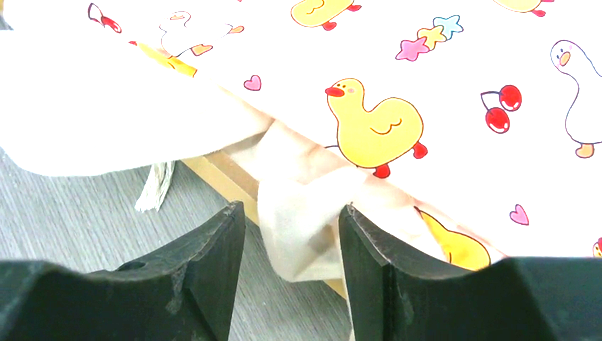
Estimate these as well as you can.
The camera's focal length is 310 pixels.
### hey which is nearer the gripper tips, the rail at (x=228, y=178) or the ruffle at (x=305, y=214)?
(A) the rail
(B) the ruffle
B

